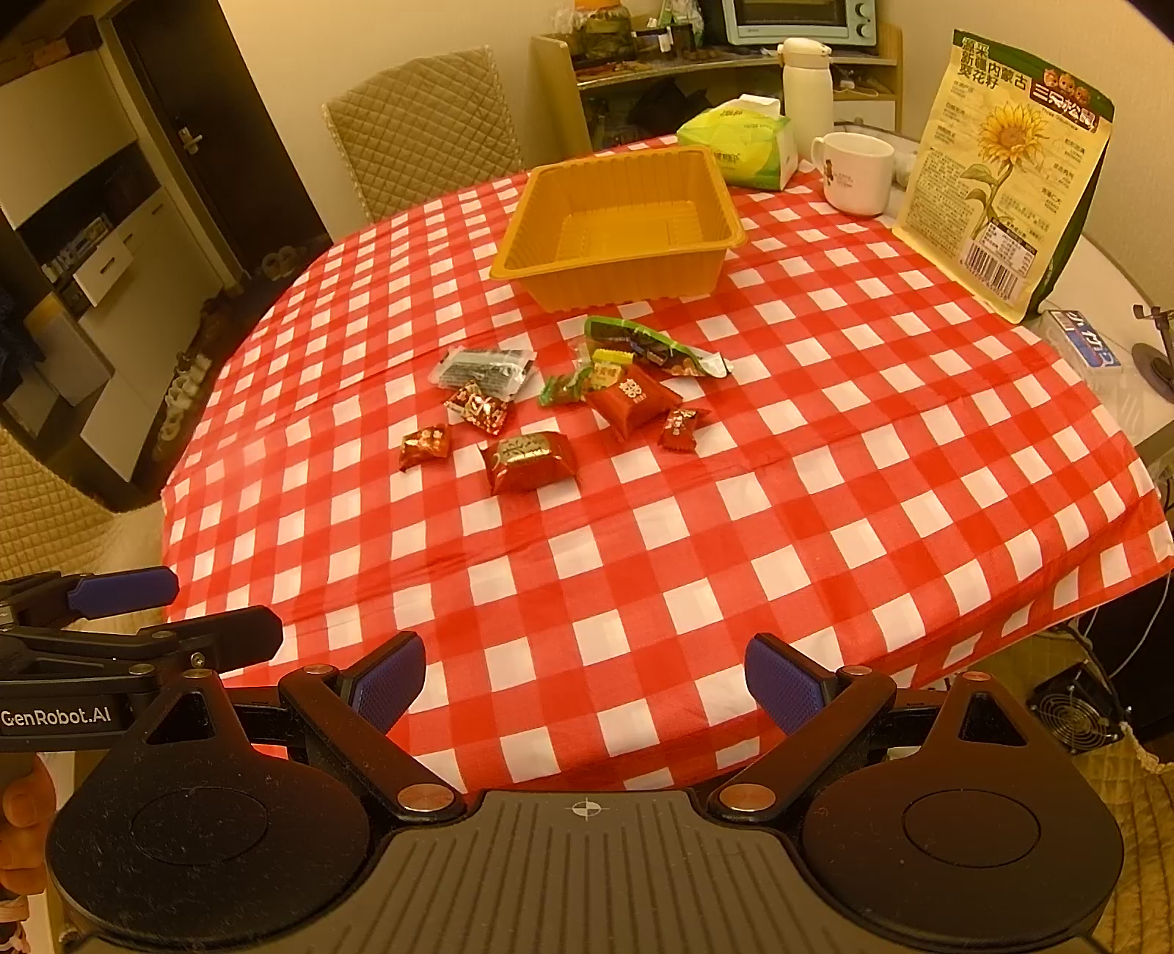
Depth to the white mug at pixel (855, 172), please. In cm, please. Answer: Roughly 46.3 cm
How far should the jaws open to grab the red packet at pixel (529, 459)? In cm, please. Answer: Roughly 3.8 cm
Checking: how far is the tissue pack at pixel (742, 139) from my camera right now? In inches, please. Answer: Roughly 20.9 in
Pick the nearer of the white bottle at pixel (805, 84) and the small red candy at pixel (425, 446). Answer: The small red candy
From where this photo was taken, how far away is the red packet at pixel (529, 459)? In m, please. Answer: Roughly 0.359 m
